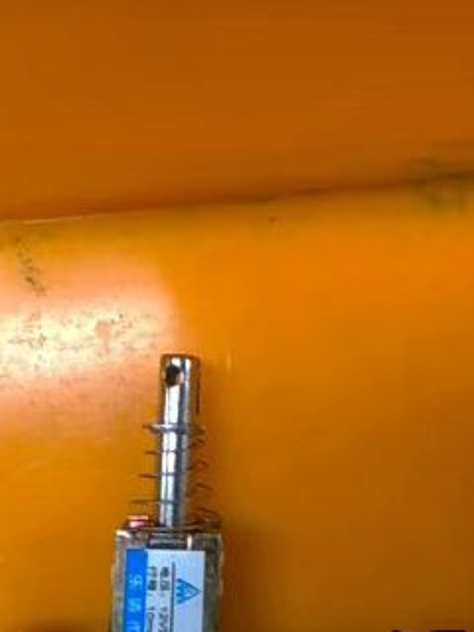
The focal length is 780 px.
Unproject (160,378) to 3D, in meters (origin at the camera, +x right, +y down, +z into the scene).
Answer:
(-0.011, 0.009, 0.111)

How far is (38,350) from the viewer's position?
11.7 centimetres

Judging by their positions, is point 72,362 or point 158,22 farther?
point 72,362

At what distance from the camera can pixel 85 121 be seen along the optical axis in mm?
90

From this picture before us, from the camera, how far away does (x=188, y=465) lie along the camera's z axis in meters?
0.109

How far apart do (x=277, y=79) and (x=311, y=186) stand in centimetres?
3.4

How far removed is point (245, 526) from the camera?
112 millimetres

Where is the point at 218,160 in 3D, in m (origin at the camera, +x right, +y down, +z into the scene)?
(-0.003, -0.021, 0.105)

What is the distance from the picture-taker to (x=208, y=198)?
0.387ft

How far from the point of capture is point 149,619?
0.096 metres

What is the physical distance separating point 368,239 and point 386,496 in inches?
1.50

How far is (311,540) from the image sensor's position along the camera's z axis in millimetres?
112

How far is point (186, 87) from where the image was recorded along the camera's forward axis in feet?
0.276

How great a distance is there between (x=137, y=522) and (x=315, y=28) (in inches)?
2.65

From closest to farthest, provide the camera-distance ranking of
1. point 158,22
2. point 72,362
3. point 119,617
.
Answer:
point 158,22, point 119,617, point 72,362

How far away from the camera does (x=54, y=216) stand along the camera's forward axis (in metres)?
0.119

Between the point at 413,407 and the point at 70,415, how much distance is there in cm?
5.1

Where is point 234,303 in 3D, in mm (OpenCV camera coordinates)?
(-1, -2, 118)

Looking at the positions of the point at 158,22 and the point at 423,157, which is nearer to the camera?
the point at 158,22

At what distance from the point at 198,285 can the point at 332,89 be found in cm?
4.1

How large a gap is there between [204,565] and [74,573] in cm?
2.5

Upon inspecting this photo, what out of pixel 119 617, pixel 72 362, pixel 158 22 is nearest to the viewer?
pixel 158 22

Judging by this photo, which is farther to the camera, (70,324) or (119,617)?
(70,324)
